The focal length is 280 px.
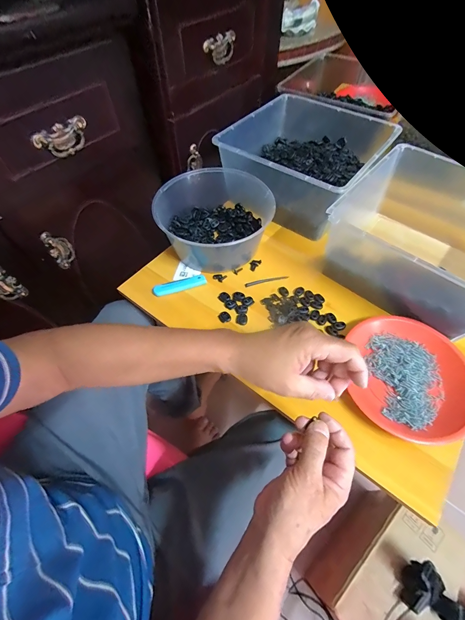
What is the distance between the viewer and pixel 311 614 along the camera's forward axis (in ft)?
2.078

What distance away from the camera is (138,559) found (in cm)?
34.0

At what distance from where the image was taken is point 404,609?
0.491 m

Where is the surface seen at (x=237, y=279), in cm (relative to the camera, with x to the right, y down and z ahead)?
(1.0, -5.9, 55.8)

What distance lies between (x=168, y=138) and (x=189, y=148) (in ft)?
0.164

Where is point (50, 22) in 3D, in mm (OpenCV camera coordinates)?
(-230, -365, 360)

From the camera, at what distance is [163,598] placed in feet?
1.157

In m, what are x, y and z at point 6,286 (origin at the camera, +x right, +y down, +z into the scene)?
(-0.409, -0.043, 0.515)

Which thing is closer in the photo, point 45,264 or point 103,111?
point 103,111

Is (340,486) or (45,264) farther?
(45,264)

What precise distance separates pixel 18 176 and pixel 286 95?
2.057 ft

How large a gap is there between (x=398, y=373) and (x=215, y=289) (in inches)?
13.36

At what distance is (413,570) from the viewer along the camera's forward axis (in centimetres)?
49.9

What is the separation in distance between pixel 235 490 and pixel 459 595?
0.481m

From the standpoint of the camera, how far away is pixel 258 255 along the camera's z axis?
1.915ft

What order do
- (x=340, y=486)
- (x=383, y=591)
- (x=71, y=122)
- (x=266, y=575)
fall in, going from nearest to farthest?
(x=266, y=575)
(x=340, y=486)
(x=71, y=122)
(x=383, y=591)

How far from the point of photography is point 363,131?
70.9cm

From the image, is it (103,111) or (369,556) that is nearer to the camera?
(103,111)

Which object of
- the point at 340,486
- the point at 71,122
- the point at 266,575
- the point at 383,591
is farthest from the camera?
the point at 383,591

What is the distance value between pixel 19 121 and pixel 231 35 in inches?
17.19

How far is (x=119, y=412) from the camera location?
0.499m

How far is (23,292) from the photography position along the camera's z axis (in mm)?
541

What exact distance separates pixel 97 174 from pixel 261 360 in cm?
46.3
